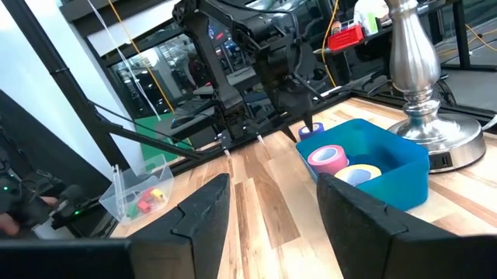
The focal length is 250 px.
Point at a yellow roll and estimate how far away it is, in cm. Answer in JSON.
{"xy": [358, 173], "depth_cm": 33.4}
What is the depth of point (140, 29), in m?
2.906
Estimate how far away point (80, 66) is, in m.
2.713
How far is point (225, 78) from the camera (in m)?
0.708
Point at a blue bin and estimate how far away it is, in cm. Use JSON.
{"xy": [375, 147], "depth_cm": 41.7}
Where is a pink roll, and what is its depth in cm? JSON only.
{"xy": [327, 160], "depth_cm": 35.7}
